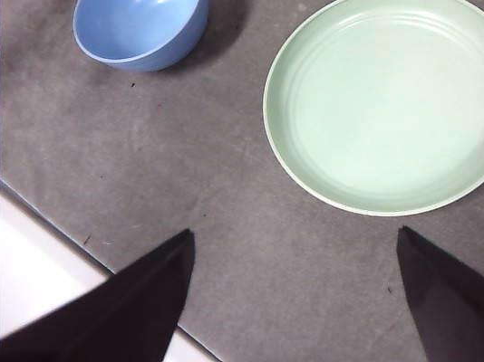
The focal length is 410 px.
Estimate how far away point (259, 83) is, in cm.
38.8
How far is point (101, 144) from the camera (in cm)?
40.9
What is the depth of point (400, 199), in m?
0.308
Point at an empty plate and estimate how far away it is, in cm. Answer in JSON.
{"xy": [394, 97], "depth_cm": 34.6}
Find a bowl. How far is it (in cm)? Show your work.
Location: (142, 5)
Edges: (75, 7), (208, 7)
Span in the image = 208 - 75 = 133 px
Real span ~ 13.4 cm
Depth = focal length * real span / span in the image = 410 * 13.4 / 133 = 41.3 cm
